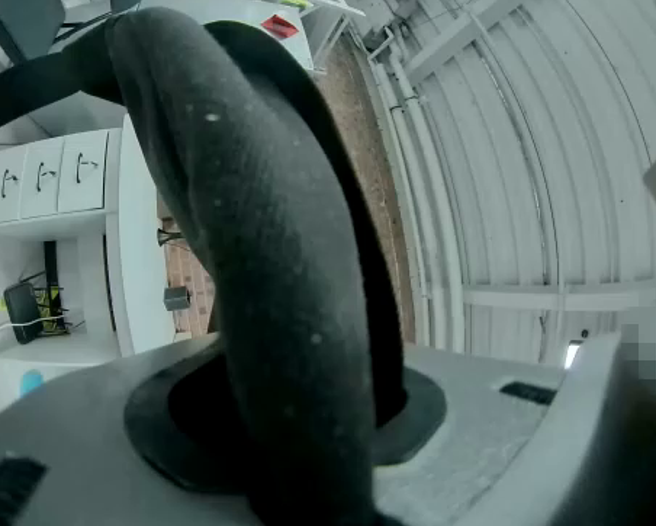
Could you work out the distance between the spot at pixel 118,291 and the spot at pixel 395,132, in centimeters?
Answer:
It's about 203 cm.
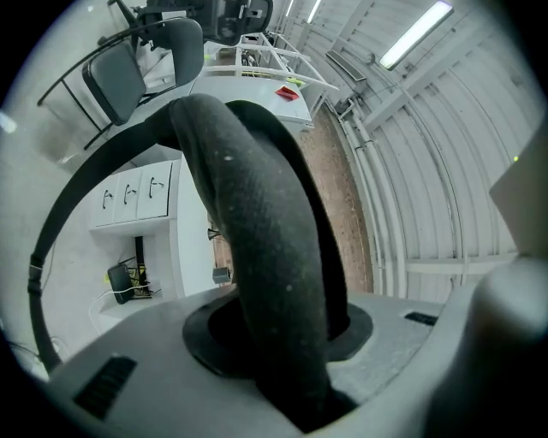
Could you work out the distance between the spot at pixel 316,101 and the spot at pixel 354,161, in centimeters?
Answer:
It's about 104 cm.
